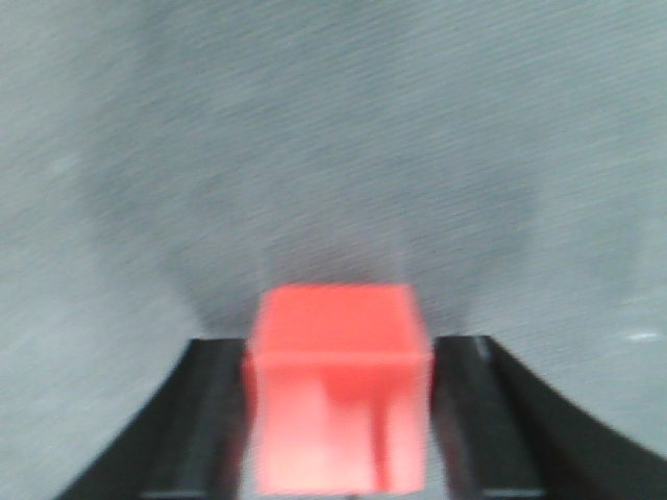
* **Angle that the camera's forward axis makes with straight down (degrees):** 22 degrees
